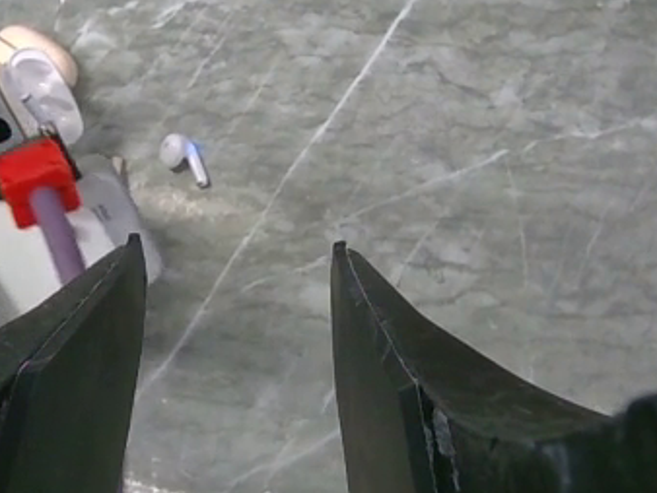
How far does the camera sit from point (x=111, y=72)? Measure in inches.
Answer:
16.0
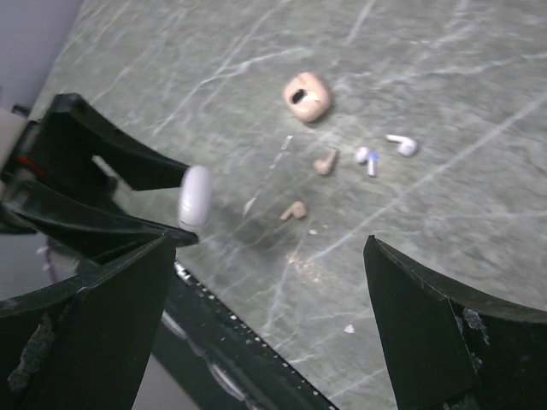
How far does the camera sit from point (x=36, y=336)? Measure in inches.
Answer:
2.6
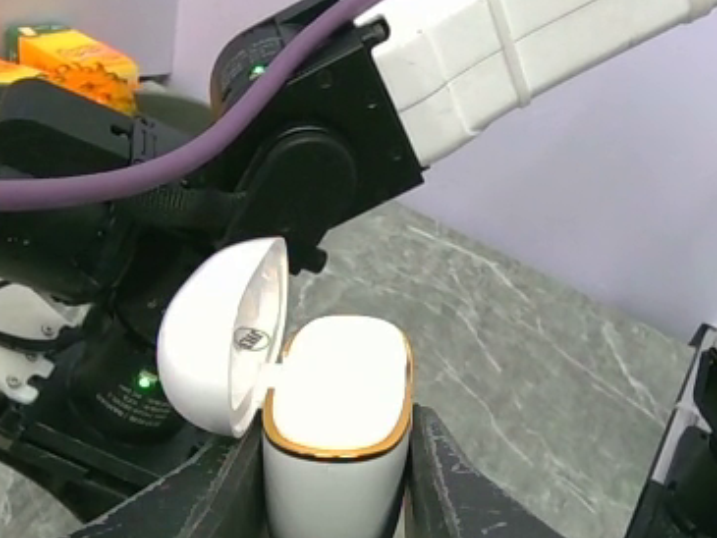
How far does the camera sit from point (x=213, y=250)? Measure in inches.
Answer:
11.1
